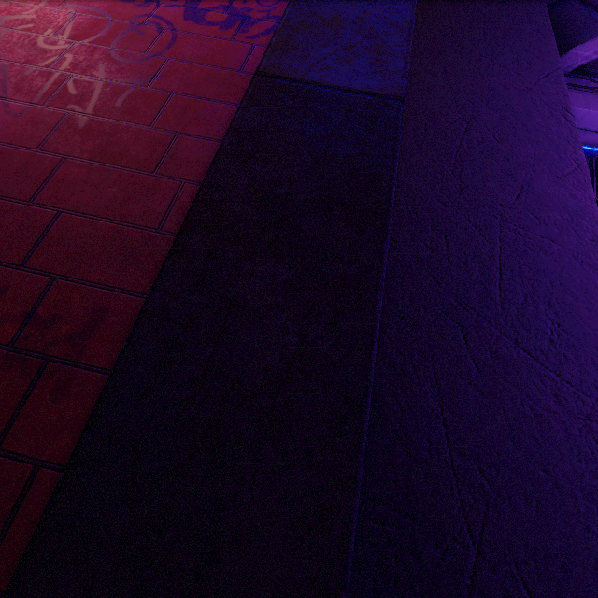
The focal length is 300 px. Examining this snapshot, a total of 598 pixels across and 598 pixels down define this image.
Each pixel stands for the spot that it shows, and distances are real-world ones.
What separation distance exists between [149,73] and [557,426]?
4.92 metres

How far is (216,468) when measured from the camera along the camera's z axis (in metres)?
1.29

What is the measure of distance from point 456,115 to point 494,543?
4.87m

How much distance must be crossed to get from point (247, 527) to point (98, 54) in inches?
166

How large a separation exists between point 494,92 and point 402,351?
14.5ft

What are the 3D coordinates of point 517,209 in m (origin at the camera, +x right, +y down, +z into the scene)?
(2.57, -1.05, 3.53)

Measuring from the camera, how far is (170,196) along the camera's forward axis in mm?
2287

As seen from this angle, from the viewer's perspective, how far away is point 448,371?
8.86ft

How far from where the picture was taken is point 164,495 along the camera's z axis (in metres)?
1.24

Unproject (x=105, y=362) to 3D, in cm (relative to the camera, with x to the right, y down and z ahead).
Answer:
(-114, 37, 176)

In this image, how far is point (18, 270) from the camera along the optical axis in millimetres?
1979

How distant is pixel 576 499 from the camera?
2.33 m

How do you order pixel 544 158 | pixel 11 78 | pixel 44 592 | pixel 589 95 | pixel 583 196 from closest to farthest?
pixel 44 592 < pixel 11 78 < pixel 583 196 < pixel 544 158 < pixel 589 95

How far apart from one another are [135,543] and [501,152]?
5165 millimetres

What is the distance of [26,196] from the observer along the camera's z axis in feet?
7.31

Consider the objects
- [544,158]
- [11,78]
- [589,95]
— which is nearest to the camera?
[11,78]

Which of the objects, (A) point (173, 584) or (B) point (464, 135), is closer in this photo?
(A) point (173, 584)

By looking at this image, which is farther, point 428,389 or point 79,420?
point 428,389

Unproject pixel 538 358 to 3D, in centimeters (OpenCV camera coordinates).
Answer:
(223, 55, 279)

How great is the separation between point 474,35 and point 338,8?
148 inches

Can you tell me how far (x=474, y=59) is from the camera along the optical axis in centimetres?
480

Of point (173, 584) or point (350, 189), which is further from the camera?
point (350, 189)

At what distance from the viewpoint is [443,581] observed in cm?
209
